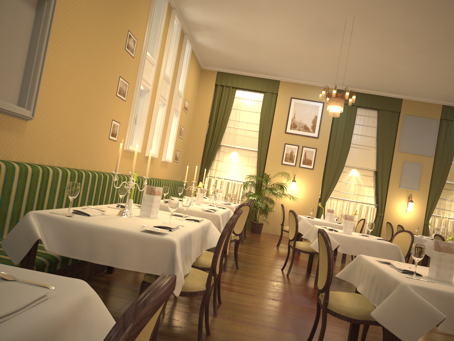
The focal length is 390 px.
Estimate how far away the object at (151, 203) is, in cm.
347.7
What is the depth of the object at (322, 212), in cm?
858.0
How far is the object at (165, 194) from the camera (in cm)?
546.6
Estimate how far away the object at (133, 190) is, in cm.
351.7
